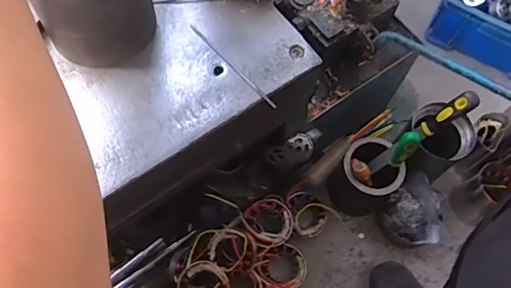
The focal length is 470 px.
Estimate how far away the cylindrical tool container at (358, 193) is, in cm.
91.5
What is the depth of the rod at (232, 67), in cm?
58.0
